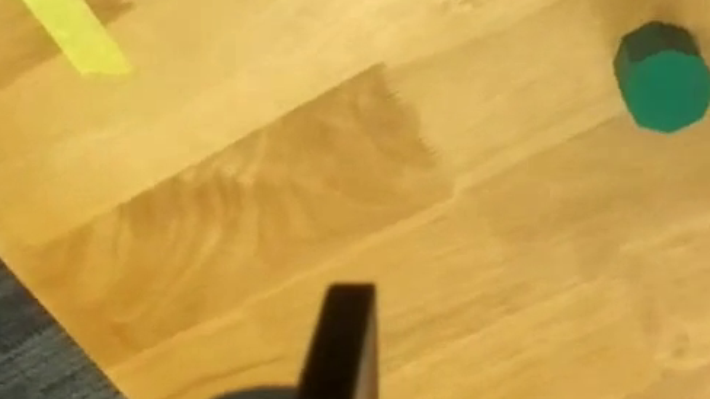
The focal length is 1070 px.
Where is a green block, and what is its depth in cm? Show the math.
Location: (667, 89)
Endpoints: (639, 26), (686, 127)
Apparent size = sqrt((686 - 639)^2 + (127 - 26)^2) = 111 px
True size: about 5.0 cm
Distance from the camera = focal length * true size / apparent size = 1070 * 5.0 / 111 = 48.2 cm
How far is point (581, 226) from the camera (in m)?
0.53
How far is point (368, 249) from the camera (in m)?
0.54
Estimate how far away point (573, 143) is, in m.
0.51
